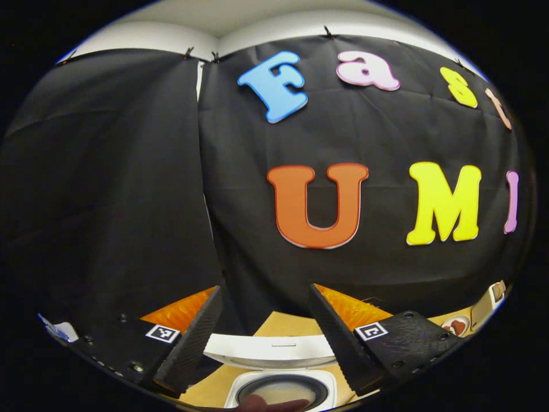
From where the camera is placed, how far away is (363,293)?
494mm

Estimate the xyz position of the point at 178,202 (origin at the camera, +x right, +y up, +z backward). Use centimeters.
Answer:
(-32.3, 1.3, -55.6)

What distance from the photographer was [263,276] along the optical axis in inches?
24.16

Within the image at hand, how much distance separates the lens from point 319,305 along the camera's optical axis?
11.2cm

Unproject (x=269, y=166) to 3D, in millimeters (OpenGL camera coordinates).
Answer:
(-16, 148, -595)

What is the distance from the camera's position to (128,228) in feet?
1.379

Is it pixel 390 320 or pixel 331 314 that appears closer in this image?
pixel 390 320

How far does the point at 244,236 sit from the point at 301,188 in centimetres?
27.9

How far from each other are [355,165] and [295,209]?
0.244m

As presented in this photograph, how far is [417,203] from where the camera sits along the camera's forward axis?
0.422m

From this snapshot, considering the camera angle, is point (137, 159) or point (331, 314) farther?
point (137, 159)

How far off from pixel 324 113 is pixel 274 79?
0.809 feet

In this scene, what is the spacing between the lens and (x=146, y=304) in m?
0.435

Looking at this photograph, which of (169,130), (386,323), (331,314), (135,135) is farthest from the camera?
(169,130)

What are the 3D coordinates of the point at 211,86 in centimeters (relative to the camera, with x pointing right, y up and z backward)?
(-25.8, 57.2, -57.4)

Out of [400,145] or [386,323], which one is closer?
[386,323]

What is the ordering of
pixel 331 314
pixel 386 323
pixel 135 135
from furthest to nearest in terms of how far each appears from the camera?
pixel 135 135, pixel 331 314, pixel 386 323

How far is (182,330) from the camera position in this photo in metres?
0.068

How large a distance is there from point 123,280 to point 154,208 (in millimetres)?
304

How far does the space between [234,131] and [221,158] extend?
122 mm

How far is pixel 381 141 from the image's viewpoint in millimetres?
449

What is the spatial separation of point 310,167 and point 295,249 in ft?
0.990

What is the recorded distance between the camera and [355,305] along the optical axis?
97mm
